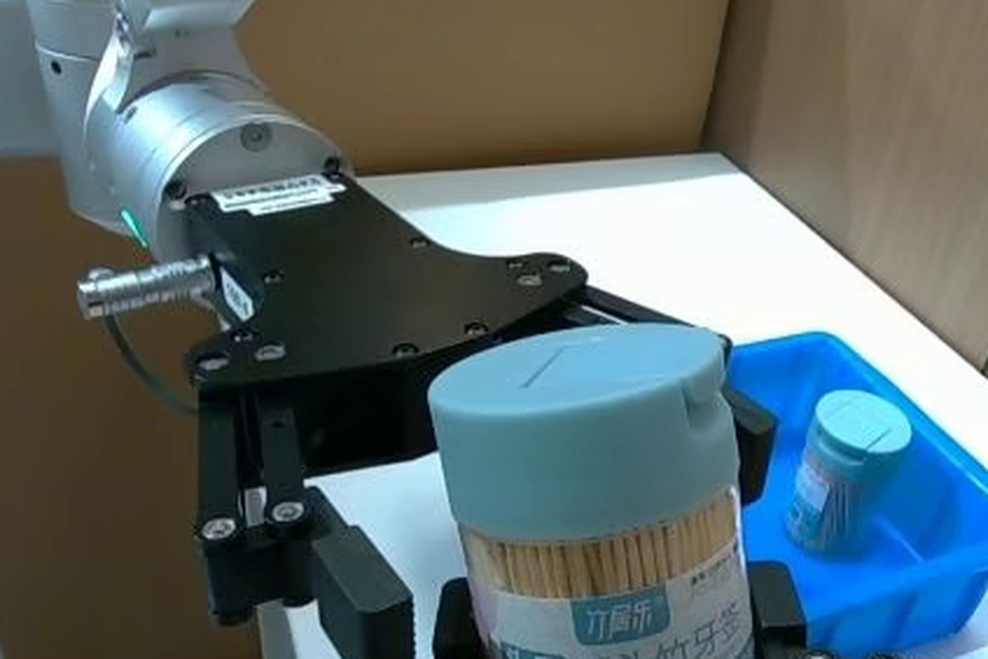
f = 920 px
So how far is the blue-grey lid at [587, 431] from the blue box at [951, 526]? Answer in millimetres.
about 406 mm

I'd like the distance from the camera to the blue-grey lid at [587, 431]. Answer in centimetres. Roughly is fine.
about 12 cm

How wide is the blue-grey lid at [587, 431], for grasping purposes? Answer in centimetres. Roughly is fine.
about 4 cm

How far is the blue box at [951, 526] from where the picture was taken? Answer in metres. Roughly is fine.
about 0.47 m

